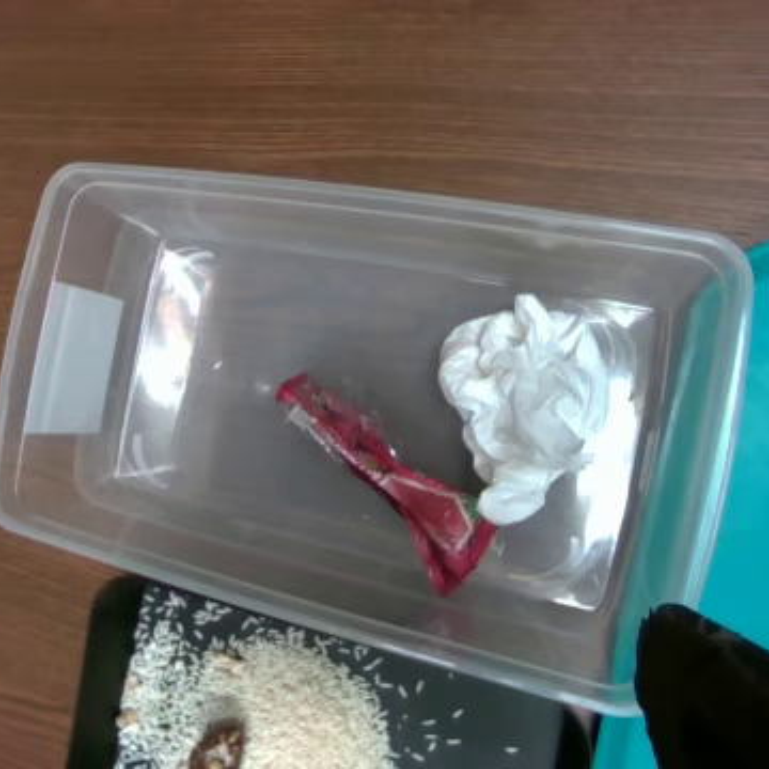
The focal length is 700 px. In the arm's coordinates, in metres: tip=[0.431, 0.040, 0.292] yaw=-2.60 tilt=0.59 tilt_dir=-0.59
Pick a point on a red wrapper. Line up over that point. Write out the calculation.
Red wrapper: pixel (451, 535)
Spot straight below the gripper: (452, 490)
Offset right in the image ≈ -0.001 m
Offset up in the image ≈ -0.023 m
Image right, in the arm's axes = (cos(yaw), sin(yaw)) = (cos(-2.60), sin(-2.60)) = (-0.857, -0.516)
Image up, in the arm's axes = (-sin(yaw), cos(yaw)) = (0.516, -0.857)
Move = offset right × image right + offset up × image up = -0.001 × (-0.857, -0.516) + (-0.023) × (0.516, -0.857) = (-0.011, 0.020) m
Goal = tip + move = (0.431, 0.040) + (-0.011, 0.020) = (0.420, 0.060) m
Length of the move = √((-0.011)² + 0.020²) = 0.023 m
Lined up already (within 0.02 m)? 0.023 ≥ 0.02, so no
